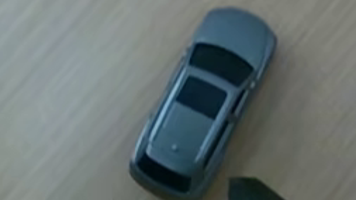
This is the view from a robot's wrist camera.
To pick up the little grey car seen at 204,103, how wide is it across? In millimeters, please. 24 millimeters.
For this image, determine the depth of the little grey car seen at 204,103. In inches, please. 6.7 inches.
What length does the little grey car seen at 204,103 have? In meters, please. 0.067 meters.
